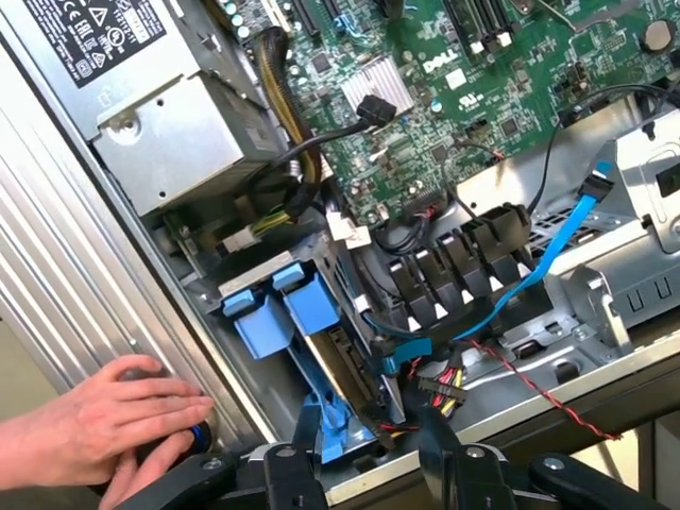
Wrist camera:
The camera is separated from the spot at (635, 68) by 0.326 m.
From where the picture was taken, the disk at (356, 374) is about 0.244 m away.
Between the grey power supply box at (159, 116) and the spot at (455, 407), the one that lies farther from the camera is the spot at (455, 407).
Seen from the camera, the spot at (488, 349) lies at a depth of 0.261 m.
In the real scene, the disk at (356, 374) and the grey power supply box at (159, 116) are separated by 0.173 m, point to point.
Ranking the spot at (541, 422) and the spot at (538, 211) by depth, the farther comes out as the spot at (538, 211).
The spot at (143, 400) appears at a camera distance of 0.369 m.
